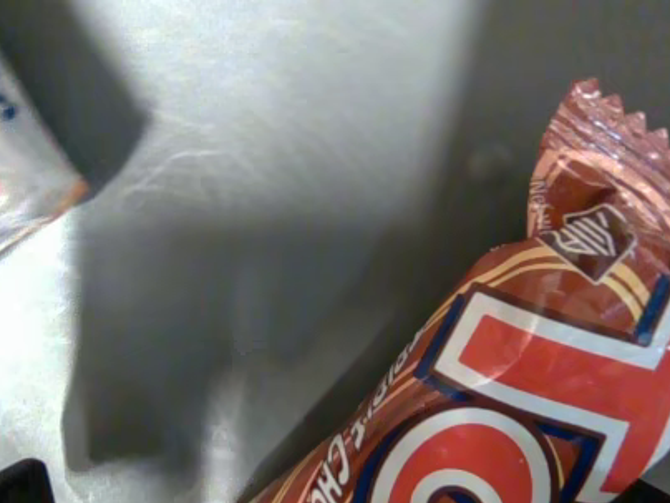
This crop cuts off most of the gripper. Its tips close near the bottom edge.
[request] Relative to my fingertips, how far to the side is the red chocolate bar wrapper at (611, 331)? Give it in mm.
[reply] For the red chocolate bar wrapper at (611, 331): 38 millimeters right.
